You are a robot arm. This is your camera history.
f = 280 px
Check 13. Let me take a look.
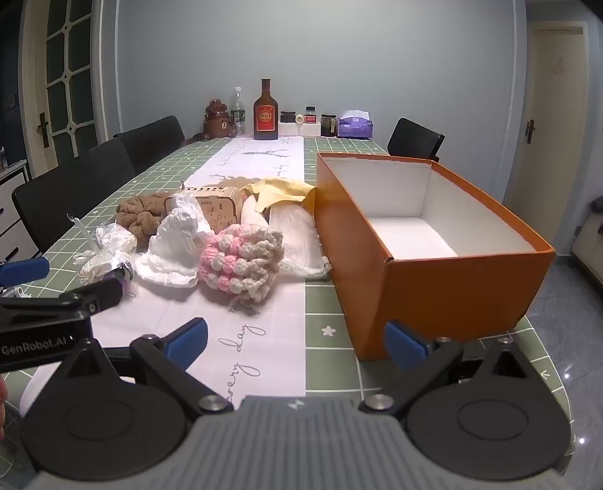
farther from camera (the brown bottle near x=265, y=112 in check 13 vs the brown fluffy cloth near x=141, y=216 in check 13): the brown bottle
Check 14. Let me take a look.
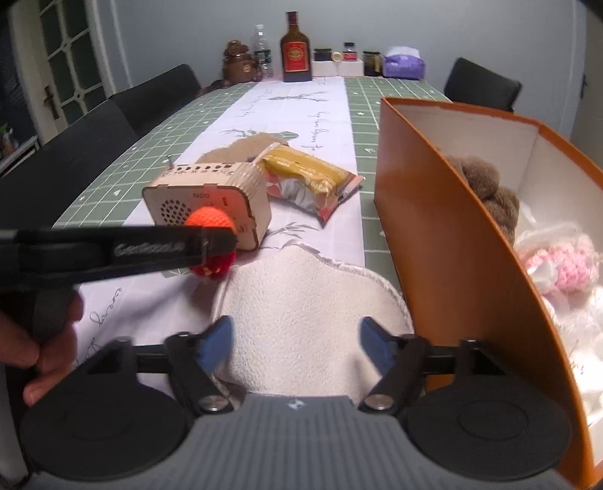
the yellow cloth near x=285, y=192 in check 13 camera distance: 461mm
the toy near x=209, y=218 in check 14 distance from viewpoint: 199mm
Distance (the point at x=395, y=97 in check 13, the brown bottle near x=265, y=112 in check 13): 605mm
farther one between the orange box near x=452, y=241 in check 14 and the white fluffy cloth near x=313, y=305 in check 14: the white fluffy cloth
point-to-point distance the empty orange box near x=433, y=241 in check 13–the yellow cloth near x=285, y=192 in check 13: 261mm
